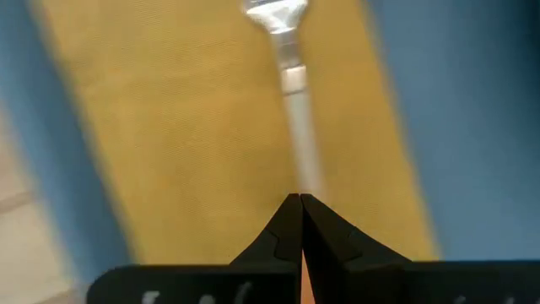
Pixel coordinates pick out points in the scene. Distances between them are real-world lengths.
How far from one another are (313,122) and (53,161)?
0.371 feet

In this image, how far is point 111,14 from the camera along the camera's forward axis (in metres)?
0.111

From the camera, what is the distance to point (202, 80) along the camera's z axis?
116 mm

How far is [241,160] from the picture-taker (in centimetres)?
12.0

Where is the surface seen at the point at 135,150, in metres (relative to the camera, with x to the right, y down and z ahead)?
(-0.059, -0.002, 0.117)

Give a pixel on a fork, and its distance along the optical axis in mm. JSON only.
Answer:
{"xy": [290, 76], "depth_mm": 119}

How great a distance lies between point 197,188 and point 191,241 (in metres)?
0.024

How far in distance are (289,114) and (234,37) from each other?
0.131 ft

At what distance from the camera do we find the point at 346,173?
125 millimetres

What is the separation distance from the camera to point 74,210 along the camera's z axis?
117 millimetres

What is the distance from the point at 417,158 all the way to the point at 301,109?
0.197ft

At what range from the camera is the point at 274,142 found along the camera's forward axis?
0.396ft

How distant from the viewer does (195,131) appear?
0.118 metres

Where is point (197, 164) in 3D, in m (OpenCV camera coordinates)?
(-0.033, 0.004, 0.119)

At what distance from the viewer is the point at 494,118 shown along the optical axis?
130 millimetres
